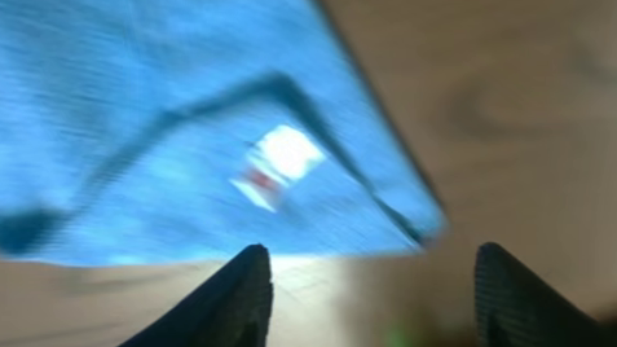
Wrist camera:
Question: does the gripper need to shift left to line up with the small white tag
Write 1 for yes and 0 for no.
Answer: 1

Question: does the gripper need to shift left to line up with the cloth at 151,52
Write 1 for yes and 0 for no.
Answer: 1

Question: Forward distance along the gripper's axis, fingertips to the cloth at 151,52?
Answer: 125 mm

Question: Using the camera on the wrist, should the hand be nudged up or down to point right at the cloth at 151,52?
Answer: Up

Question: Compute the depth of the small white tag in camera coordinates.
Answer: 225 mm

